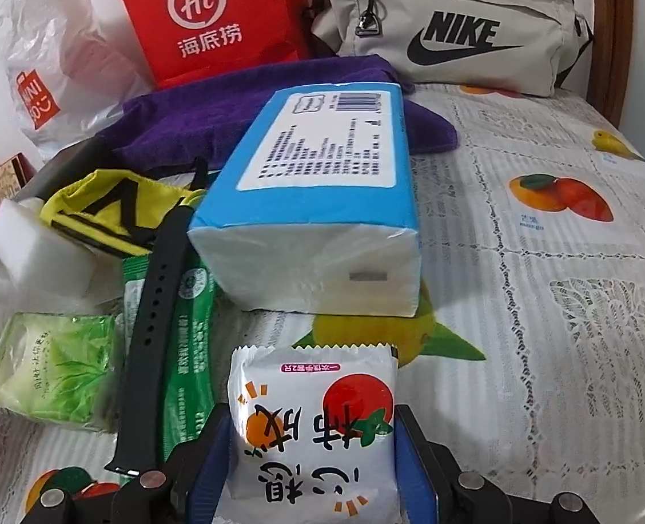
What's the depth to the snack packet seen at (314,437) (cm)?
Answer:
9.5 centimeters
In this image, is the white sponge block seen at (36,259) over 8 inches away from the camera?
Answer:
no
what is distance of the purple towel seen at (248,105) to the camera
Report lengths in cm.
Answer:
39.0 centimeters
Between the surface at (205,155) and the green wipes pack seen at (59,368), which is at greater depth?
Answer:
the surface at (205,155)
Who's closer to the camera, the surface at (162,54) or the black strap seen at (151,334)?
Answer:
the black strap seen at (151,334)
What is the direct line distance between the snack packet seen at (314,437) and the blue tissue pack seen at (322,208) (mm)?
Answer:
78 millimeters
